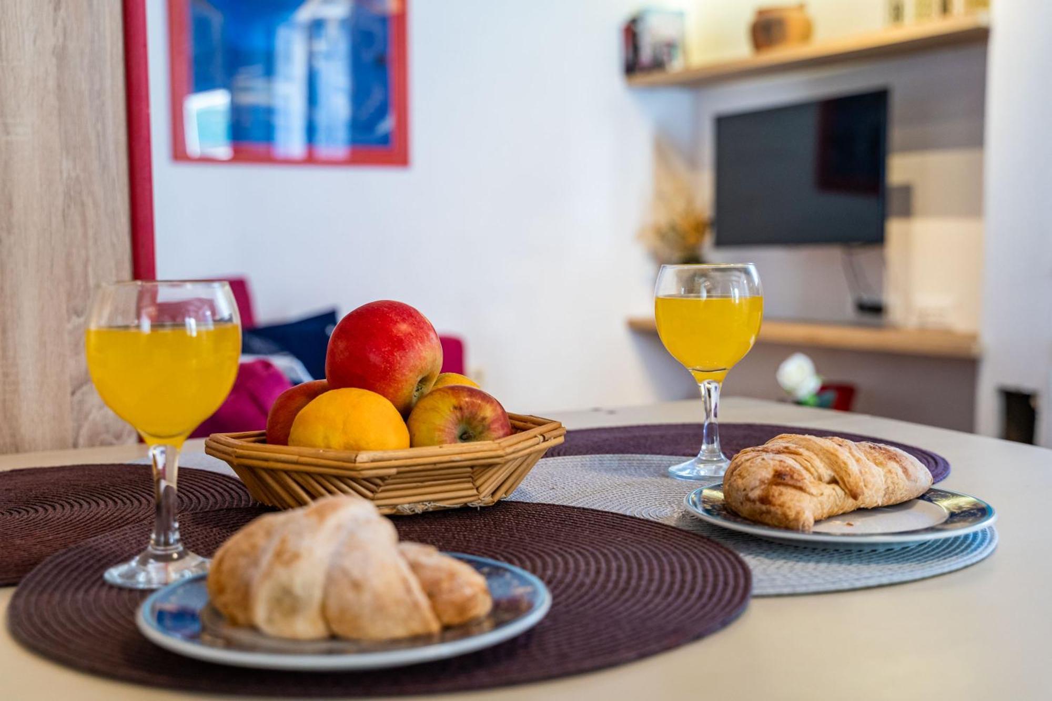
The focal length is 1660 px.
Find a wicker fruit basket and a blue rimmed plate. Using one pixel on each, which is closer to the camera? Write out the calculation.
Wicker fruit basket: pixel (390, 470), depth ~ 103.5 cm
Blue rimmed plate: pixel (262, 650), depth ~ 78.6 cm
Compare the depths: 78.6 < 103.5
Closer: blue rimmed plate
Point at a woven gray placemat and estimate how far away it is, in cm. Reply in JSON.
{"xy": [762, 556], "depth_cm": 100.0}
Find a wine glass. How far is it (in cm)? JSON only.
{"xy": [162, 393], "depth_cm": 95.3}
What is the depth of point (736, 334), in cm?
132.9
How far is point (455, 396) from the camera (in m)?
1.11
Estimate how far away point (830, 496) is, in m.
1.03
